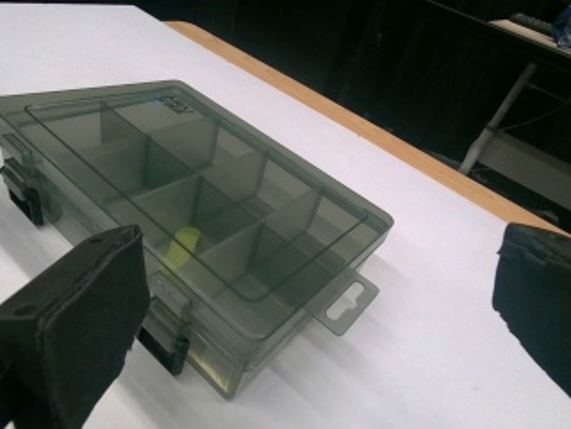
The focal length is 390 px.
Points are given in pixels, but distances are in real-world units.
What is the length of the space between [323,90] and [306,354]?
1.462 metres

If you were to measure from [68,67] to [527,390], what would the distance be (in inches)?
17.63

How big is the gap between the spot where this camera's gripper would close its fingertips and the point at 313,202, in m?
0.138

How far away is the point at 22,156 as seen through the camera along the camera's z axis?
0.189m

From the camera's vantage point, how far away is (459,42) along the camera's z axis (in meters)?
1.795

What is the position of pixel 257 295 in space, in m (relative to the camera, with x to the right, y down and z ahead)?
(-0.011, 0.032, 0.153)

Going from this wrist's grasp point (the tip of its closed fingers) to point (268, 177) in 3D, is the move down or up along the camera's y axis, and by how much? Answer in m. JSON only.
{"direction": "up", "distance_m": 0.035}

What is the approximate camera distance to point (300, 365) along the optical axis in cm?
19.3

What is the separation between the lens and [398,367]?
20.8cm

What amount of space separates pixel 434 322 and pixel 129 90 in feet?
0.825

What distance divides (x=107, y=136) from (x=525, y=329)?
0.870 feet

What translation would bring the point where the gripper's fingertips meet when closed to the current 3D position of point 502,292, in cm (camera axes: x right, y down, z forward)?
(4.0, 0.9, -2.5)

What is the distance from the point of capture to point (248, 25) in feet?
4.890

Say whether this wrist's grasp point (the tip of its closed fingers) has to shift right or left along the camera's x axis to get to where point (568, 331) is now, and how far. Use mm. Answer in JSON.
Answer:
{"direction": "right", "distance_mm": 42}

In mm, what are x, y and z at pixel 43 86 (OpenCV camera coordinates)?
(-208, -110, 331)

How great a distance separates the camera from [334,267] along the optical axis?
183 mm

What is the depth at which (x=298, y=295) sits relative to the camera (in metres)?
0.161

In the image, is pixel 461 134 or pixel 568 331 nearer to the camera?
pixel 568 331

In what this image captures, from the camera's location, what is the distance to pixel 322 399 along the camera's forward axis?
182 millimetres

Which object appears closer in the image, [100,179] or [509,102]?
[100,179]

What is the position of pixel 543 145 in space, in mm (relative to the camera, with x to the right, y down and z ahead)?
(1102, -294, 1641)

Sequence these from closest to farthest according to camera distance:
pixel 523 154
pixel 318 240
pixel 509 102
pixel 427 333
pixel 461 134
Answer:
pixel 427 333 → pixel 318 240 → pixel 509 102 → pixel 523 154 → pixel 461 134

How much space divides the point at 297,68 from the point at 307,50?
82 mm

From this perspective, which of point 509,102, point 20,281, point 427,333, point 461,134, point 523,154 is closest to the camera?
point 20,281

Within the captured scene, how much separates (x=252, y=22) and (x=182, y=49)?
1.123 metres

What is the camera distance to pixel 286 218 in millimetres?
230

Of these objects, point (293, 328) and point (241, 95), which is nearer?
point (293, 328)
